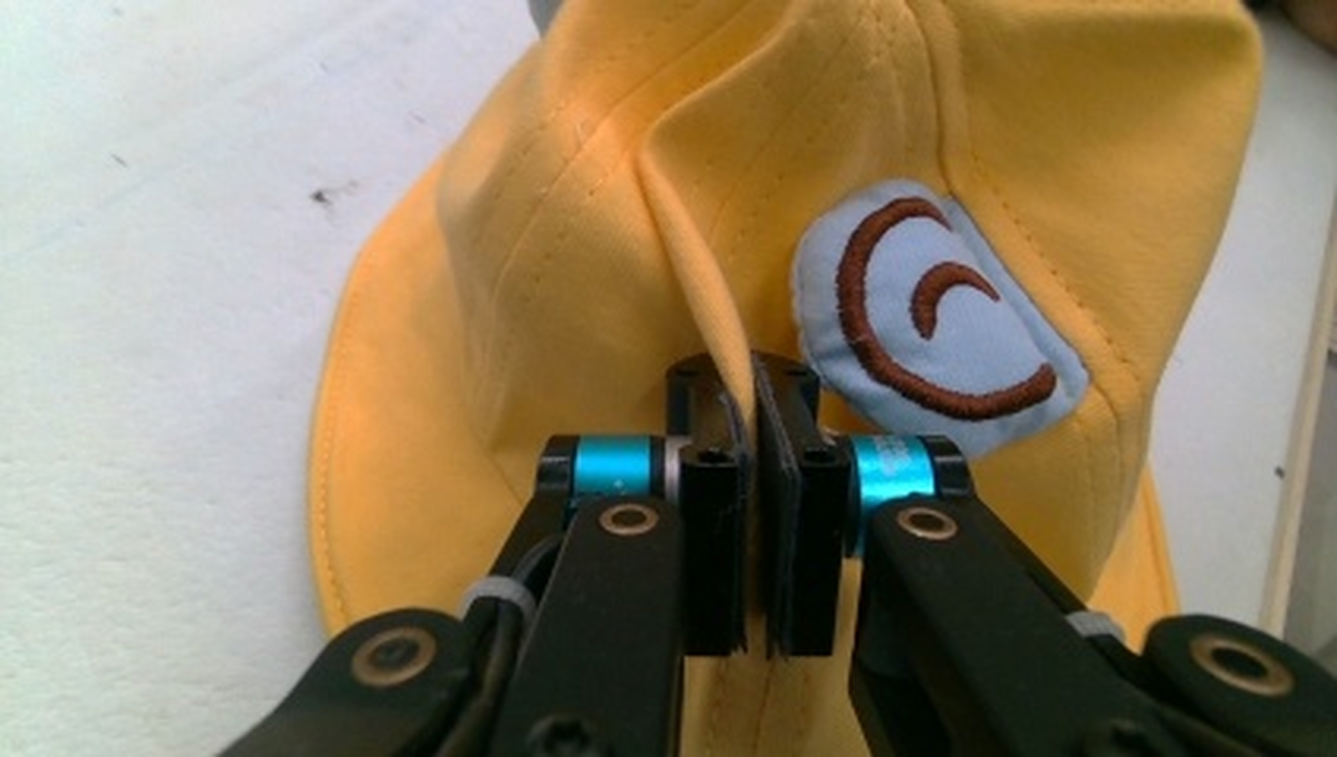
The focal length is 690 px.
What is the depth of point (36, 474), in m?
0.147
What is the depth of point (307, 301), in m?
0.176
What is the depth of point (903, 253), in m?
0.111
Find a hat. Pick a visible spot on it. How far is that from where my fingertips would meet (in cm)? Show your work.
Where the fingertips would meet: at (727, 424), depth ≈ 11.4 cm
Hat: at (893, 190), depth ≈ 11.7 cm
Forward = object depth − fingertip depth = 11.7 − 11.4 = 0.3 cm
Right of the fingertips ≈ 2.9 cm
Down from the fingertips ≈ -4.0 cm
Distance = √(forward² + right² + down²) = √(0.3² + 2.9² + (-4.0)²) = 4.9 cm
